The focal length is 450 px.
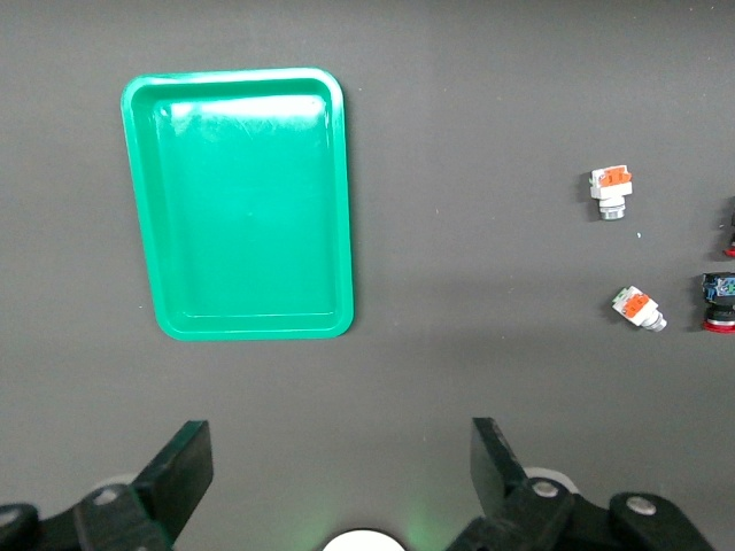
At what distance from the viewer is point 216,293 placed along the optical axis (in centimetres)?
60.6

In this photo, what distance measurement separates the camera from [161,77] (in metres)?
0.518

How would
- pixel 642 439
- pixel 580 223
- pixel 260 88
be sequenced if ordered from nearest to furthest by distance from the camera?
1. pixel 260 88
2. pixel 580 223
3. pixel 642 439

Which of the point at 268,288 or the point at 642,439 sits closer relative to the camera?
the point at 268,288

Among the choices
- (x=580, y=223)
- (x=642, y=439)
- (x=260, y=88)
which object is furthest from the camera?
(x=642, y=439)

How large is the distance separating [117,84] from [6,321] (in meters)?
0.375

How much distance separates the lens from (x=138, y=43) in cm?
52.9

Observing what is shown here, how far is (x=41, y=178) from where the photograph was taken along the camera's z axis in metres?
0.574

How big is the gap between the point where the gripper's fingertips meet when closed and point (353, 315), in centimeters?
41.5

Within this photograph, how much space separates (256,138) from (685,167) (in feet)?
1.752

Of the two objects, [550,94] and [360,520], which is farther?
[360,520]

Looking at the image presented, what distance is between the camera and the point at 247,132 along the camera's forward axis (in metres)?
0.551

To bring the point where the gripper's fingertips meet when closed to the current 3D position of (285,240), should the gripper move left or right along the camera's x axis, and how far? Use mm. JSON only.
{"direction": "left", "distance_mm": 102}

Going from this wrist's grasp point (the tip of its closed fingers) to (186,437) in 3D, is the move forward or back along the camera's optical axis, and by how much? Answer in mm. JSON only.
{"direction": "back", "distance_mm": 28}

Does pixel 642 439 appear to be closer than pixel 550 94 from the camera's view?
No

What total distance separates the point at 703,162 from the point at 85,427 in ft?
3.051

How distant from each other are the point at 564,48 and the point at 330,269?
1.273ft

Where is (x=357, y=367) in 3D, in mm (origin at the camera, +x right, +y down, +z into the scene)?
(-19, 124, 630)

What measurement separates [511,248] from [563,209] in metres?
0.080

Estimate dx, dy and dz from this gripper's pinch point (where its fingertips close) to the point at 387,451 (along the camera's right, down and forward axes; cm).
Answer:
(3.5, 19.4, 50.0)

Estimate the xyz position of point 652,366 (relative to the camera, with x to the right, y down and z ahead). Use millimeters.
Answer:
(394, 121, 617)

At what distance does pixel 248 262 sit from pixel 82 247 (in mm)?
228

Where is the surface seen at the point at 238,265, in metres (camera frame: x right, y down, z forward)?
(-0.177, -0.020, 0.595)

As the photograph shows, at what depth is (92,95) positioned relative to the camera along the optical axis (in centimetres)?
54.6

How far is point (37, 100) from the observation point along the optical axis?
21.62 inches

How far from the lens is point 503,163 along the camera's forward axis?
0.553 m

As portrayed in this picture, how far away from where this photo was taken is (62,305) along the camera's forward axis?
0.619 metres
